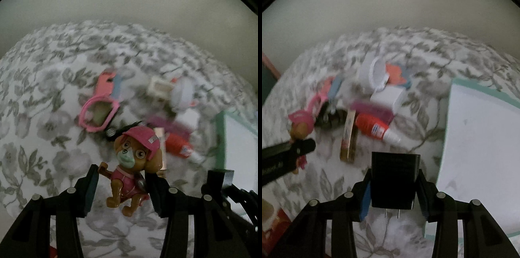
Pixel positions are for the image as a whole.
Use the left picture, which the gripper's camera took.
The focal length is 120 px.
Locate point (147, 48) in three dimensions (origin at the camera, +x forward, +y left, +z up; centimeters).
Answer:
(28.6, -5.6, 22.5)

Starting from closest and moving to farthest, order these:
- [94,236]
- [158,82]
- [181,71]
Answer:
[94,236]
[158,82]
[181,71]

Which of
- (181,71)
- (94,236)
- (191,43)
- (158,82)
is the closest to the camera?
(94,236)

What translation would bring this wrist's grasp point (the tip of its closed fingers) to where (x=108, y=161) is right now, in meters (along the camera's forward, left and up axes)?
(0.051, 0.022, -0.007)

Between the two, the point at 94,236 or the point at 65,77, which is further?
the point at 65,77

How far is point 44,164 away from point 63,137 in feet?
0.191

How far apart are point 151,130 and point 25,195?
239 millimetres

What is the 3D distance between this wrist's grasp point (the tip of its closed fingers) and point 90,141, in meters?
0.081

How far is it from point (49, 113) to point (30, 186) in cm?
14.2

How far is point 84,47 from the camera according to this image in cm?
27.0

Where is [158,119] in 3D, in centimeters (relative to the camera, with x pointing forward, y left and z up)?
(20.3, -5.1, 1.6)

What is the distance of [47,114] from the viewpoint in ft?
0.631

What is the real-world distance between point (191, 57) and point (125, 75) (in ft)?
0.825

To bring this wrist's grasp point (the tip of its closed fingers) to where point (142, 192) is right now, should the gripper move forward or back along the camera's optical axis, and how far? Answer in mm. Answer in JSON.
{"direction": "back", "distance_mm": 32}

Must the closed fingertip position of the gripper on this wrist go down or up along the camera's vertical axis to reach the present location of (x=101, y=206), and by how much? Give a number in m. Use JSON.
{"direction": "down", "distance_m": 0.074}

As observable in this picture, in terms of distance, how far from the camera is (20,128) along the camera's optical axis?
6.86 inches

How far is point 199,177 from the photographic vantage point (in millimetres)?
185

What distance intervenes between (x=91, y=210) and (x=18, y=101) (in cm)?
28.6

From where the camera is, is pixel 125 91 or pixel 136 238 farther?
pixel 125 91

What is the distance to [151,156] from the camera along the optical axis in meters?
0.094

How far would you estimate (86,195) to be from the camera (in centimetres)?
7.3

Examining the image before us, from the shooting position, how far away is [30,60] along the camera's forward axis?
0.809 feet

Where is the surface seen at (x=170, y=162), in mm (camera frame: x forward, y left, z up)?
(190, -70, -54)

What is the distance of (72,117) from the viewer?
0.644 feet

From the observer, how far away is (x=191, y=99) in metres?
0.159

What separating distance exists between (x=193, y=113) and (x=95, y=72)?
0.696 feet

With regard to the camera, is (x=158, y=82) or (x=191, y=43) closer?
(x=158, y=82)
